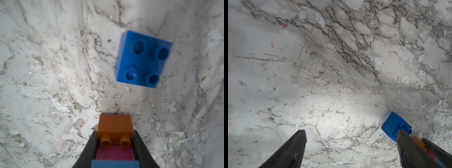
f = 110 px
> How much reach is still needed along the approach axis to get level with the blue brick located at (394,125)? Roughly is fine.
56mm.
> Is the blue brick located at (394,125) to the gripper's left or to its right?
Right.
